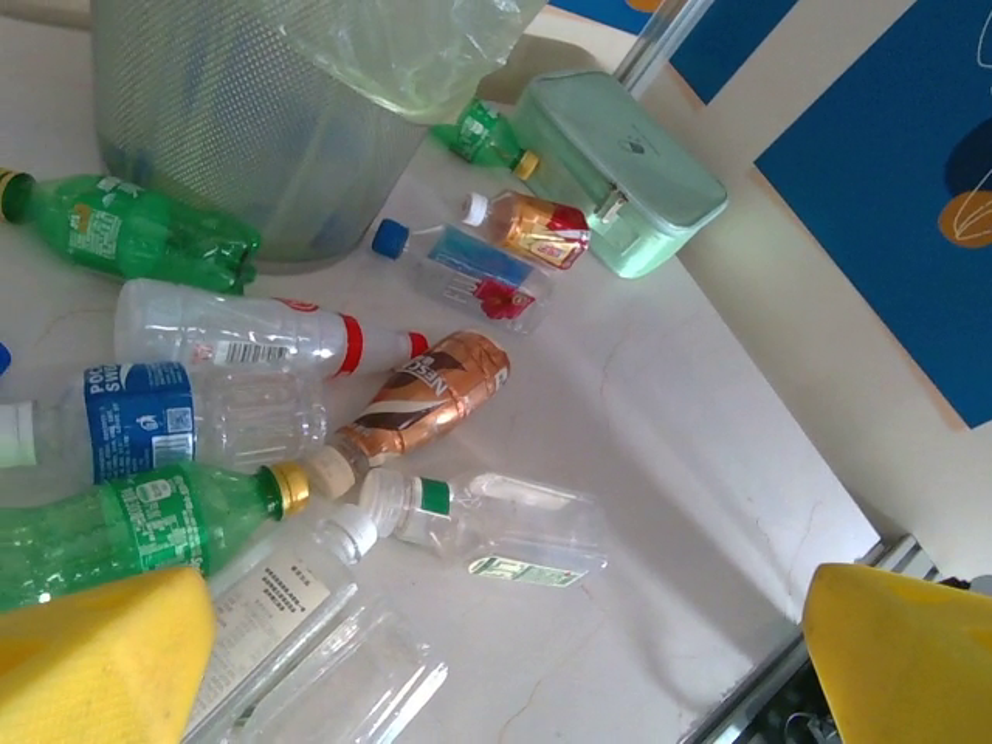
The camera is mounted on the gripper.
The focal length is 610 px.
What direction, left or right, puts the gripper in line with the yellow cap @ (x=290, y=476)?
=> left
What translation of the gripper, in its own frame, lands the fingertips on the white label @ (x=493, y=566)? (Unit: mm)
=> left 5 millimeters, then down 208 millimeters, then forward 226 millimeters
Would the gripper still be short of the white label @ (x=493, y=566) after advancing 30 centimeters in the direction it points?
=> no
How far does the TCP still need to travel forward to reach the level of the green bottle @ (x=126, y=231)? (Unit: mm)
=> 293 millimeters
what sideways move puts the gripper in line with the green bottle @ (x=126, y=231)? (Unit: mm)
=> left 227 millimeters
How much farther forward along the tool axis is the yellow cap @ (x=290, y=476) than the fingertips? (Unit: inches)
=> 8.3 inches
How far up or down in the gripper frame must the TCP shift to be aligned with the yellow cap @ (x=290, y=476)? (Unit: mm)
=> down 128 millimeters
